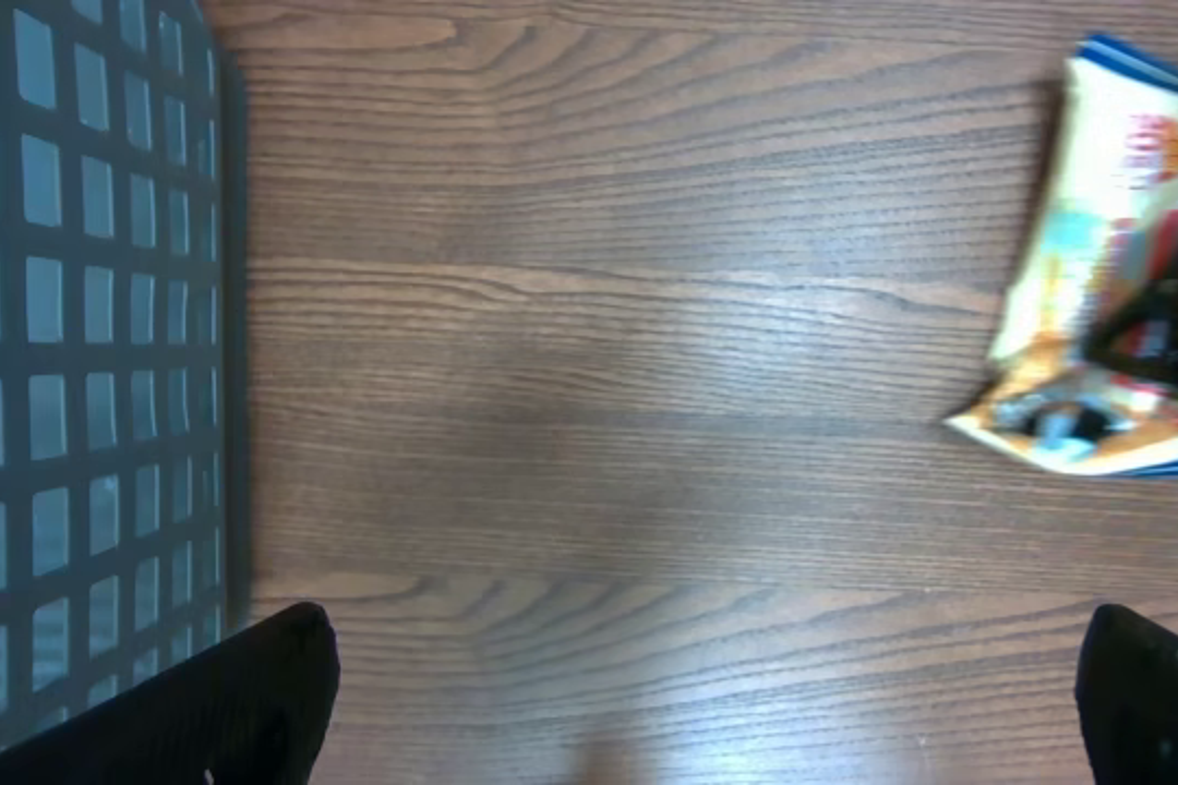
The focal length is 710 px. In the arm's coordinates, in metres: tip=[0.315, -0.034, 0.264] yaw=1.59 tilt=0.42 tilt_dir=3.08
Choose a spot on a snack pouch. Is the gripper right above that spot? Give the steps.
Snack pouch: at (1168, 166)
Going straight down, the gripper lands at: (671, 441)
Offset right in the picture ≈ 0.245 m
Offset up in the picture ≈ 0.140 m
Picture right, in the arm's axes = (cos(yaw), sin(yaw)) = (cos(1.59), sin(1.59)) = (-0.019, 1.000)
Picture up, in the arm's axes = (-sin(yaw), cos(yaw)) = (-1.000, -0.019)
Move = offset right · picture right + offset up · picture up = 0.245 · (-0.019, 1.000) + 0.140 · (-1.000, -0.019) = (-0.145, 0.242) m
New position = tip + move = (0.315, -0.034) + (-0.145, 0.242) = (0.170, 0.208) m
Length of the move = √((-0.145)² + 0.242²) = 0.282 m
Lined up (within 0.02 m)? 0.282 ≥ 0.02, so no
